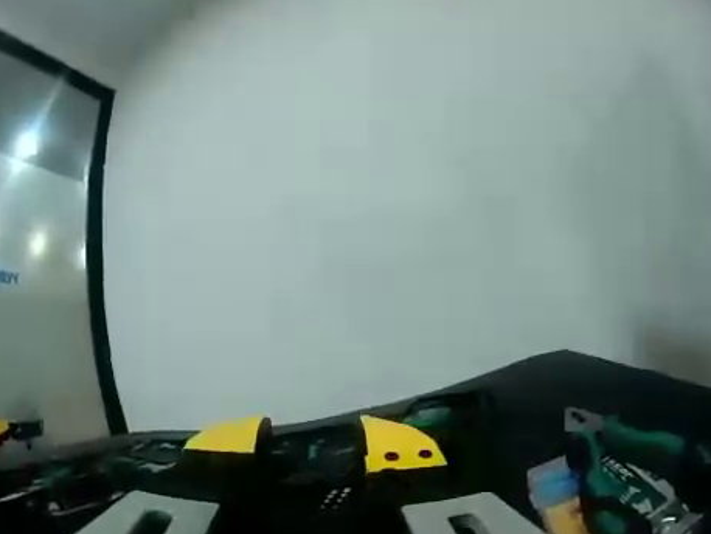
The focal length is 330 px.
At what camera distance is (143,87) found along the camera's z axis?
3.383 feet

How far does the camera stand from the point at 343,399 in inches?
25.11

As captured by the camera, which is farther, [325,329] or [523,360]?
[325,329]

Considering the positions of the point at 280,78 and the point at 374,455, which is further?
the point at 280,78

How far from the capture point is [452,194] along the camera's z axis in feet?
2.06

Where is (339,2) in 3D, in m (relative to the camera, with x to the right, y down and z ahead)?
(-0.022, -0.836, 0.789)

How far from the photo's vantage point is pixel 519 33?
61.0cm

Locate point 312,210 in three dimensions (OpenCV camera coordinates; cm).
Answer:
(-9.3, -12.6, 71.3)

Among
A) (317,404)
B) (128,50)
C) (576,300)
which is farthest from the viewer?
(128,50)

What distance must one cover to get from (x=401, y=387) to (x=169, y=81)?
1.30m

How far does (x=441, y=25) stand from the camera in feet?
2.23

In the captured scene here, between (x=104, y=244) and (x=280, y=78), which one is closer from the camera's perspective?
(x=280, y=78)

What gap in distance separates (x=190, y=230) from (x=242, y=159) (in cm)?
24.5

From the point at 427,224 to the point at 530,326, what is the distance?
28.5 cm

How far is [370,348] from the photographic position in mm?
638

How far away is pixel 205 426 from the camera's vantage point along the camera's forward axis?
0.72m

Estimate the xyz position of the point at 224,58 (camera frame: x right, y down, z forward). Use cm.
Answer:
(-42.8, -72.3, 89.3)

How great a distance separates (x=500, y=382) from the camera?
0.41 m

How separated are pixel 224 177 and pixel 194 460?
0.85 m

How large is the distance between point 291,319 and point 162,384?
1.574 feet

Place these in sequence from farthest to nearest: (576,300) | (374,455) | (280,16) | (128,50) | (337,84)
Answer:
(128,50)
(280,16)
(337,84)
(576,300)
(374,455)

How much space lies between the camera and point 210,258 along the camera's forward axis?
0.78m

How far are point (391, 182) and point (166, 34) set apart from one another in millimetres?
1366
